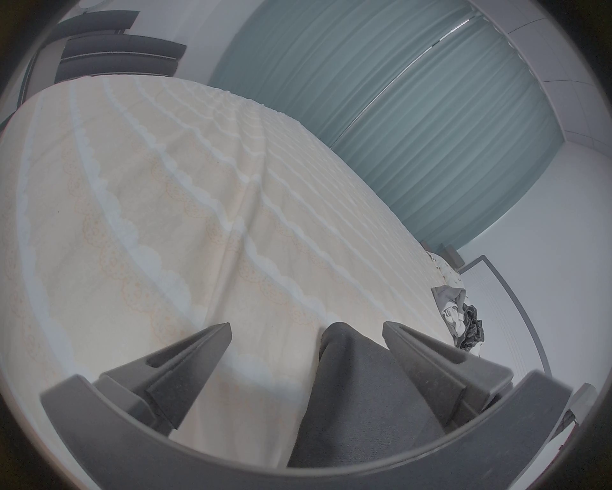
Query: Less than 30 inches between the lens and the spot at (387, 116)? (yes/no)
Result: no
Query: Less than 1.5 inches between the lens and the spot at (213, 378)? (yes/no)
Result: no
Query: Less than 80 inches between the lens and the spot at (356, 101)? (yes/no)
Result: yes
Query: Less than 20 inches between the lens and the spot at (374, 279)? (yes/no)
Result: yes
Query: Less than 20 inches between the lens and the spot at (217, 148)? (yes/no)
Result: yes
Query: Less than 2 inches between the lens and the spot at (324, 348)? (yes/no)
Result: no
